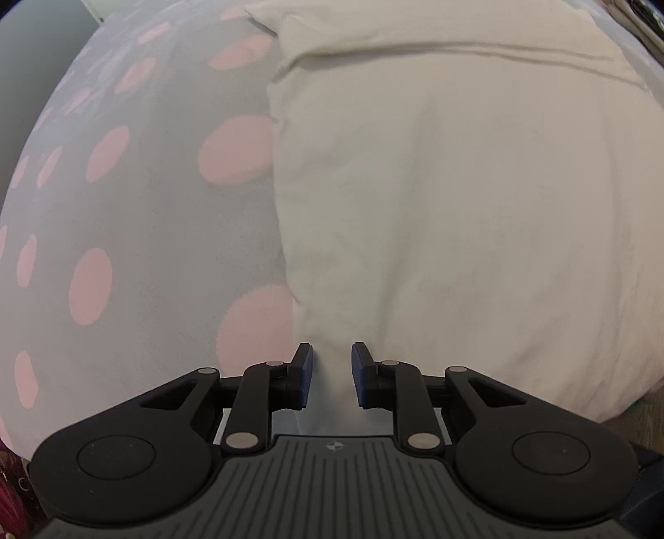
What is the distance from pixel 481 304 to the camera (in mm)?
160

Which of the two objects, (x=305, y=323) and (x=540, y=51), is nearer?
(x=305, y=323)

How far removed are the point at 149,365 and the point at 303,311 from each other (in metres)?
0.119

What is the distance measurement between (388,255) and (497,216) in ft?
0.244

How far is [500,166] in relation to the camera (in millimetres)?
178

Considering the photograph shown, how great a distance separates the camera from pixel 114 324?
19.5 centimetres

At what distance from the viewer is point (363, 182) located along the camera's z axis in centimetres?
18.9

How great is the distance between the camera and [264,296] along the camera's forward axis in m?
0.182

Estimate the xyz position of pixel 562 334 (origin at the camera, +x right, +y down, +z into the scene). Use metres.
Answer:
(0.137, 0.034, 0.146)

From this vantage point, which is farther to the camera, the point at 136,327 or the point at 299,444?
the point at 136,327

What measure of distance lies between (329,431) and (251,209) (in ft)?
0.485

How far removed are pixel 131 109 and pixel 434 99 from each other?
0.333 meters

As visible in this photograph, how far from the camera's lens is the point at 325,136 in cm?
20.4

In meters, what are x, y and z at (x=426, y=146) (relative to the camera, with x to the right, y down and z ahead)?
(0.063, -0.089, 0.190)

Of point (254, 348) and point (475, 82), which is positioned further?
point (475, 82)

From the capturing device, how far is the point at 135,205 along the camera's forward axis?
22.2 centimetres

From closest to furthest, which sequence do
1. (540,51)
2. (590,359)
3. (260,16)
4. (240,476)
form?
(240,476) → (590,359) → (540,51) → (260,16)

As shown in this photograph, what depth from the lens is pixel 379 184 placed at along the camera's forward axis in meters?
0.187

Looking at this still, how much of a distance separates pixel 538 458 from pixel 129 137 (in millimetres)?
382

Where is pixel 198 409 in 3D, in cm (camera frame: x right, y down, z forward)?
(-3.6, 3.5, 7.1)

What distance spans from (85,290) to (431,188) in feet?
0.953

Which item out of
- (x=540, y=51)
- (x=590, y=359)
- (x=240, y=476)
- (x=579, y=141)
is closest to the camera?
(x=240, y=476)

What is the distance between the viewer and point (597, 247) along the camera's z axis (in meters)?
0.152
